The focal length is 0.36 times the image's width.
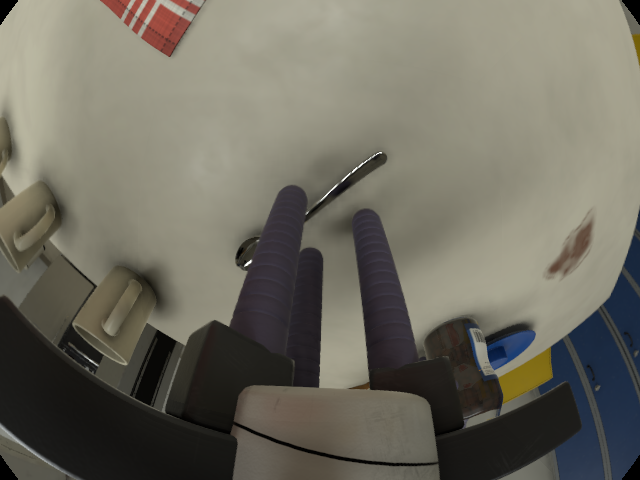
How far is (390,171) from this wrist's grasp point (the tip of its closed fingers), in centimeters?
5.5

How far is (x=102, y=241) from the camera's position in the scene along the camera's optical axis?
7.34 inches

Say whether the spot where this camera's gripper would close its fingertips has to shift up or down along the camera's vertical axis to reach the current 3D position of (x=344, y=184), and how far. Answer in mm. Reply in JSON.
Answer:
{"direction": "up", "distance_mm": 24}

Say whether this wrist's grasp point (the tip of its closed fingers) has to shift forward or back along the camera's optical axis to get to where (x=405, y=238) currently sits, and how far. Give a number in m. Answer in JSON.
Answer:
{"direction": "forward", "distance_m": 0.032}

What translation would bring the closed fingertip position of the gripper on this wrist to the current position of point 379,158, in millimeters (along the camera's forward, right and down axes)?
(-8, 34, -39)

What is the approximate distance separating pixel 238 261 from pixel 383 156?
13.4 centimetres

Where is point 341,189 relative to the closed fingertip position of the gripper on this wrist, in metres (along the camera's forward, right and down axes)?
(0.004, 0.012, -0.021)

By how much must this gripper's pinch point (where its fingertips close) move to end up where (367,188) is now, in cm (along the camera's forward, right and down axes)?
(0.8, 2.9, -2.3)

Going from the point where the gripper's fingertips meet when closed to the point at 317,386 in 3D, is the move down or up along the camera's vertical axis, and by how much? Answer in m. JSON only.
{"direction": "down", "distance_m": 0.071}

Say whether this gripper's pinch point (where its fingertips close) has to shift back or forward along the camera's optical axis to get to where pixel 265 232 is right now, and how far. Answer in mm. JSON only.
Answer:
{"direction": "back", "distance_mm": 53}

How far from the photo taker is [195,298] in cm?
23.0

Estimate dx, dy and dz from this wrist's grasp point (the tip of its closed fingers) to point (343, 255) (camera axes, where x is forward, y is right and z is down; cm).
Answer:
(4.4, 1.7, 2.3)

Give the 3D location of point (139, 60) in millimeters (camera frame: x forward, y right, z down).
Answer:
(89, -122, -122)

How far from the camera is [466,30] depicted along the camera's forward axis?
0.078 m

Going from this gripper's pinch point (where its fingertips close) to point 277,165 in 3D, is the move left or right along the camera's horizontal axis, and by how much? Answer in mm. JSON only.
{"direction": "left", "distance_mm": 29}

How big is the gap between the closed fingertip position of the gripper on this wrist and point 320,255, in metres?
0.021

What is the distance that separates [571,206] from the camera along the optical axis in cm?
13.9

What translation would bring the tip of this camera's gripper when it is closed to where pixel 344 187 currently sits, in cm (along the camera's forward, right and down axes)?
(0.4, 1.4, -2.2)
